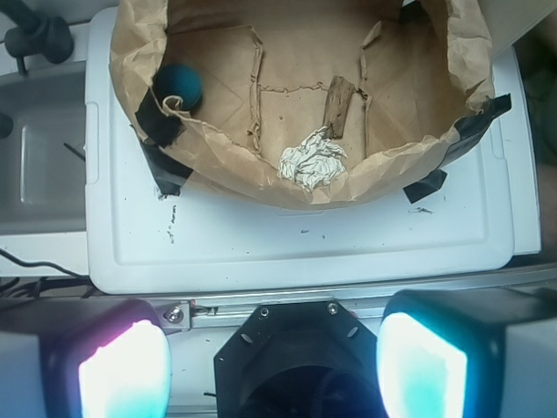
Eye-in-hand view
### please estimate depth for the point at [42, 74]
29.1 cm

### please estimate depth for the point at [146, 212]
28.3 cm

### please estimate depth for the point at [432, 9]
23.9 cm

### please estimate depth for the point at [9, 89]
28.9 cm

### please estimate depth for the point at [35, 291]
27.8 cm

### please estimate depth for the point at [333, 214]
28.8 cm

